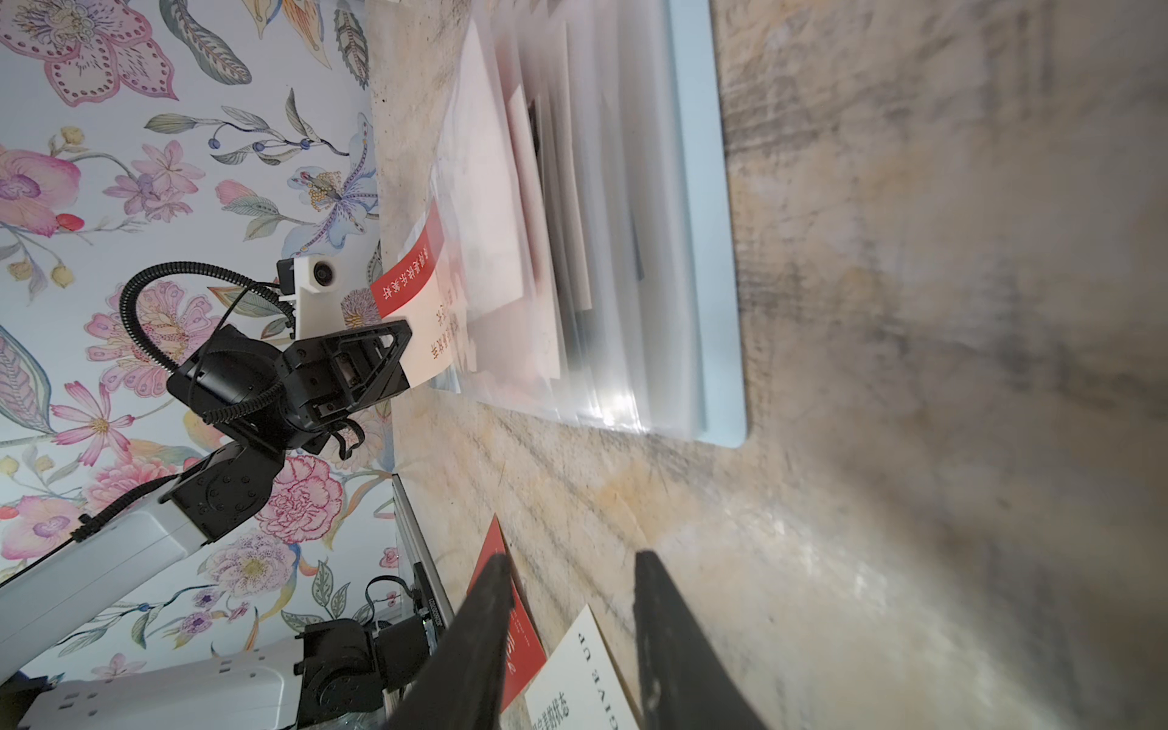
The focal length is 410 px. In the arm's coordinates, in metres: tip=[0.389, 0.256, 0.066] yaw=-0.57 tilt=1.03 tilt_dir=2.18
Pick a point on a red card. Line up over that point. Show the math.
Red card: pixel (525, 650)
Where the gripper would land: (723, 514)
Error right in the image ≈ -0.149 m
Error up in the image ≈ -0.157 m
Image right, in the arm's axes = (cos(yaw), sin(yaw)) = (cos(-0.57), sin(-0.57)) = (0.842, -0.540)
Image up, in the arm's axes = (-sin(yaw), cos(yaw)) = (0.540, 0.842)
Move = error right × image right + error up × image up = -0.149 × (0.842, -0.540) + (-0.157) × (0.540, 0.842) = (-0.210, -0.052) m
New position = tip + move = (0.389, 0.256) + (-0.210, -0.052) = (0.179, 0.204) m
Distance to move = √((-0.210)² + (-0.052)²) = 0.216 m
Already lined up (within 0.02 m)? 0.216 ≥ 0.02, so no
